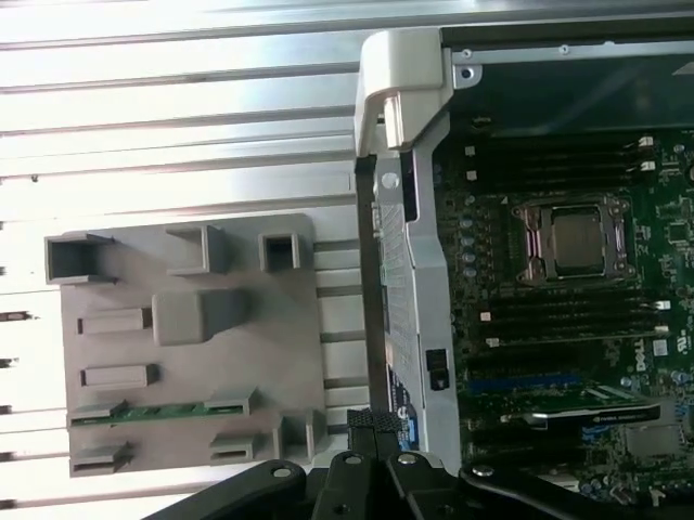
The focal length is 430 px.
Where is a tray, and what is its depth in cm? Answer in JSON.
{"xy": [294, 347], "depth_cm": 36.5}
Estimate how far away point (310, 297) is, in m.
0.368
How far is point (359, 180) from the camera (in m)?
0.360
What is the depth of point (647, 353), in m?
0.360
